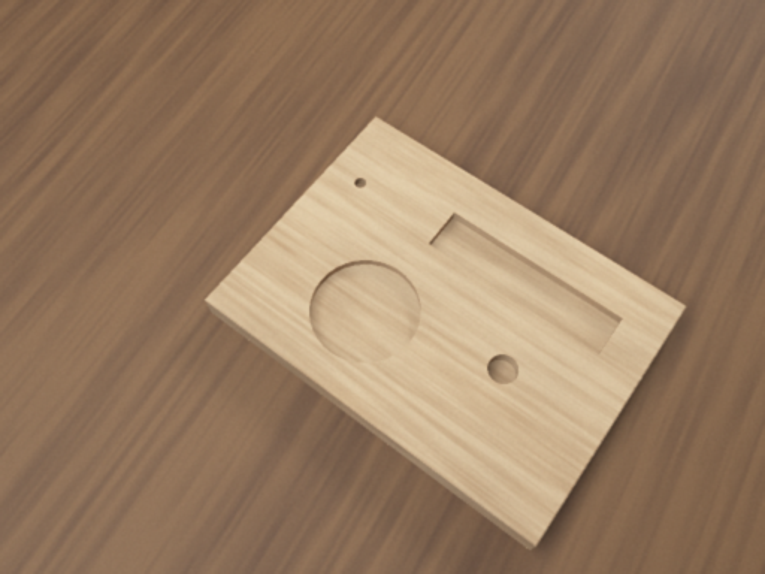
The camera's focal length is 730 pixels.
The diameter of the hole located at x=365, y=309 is 4 centimetres.
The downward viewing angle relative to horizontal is 65 degrees.
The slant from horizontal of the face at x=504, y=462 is 0 degrees.
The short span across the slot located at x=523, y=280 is 2 centimetres.
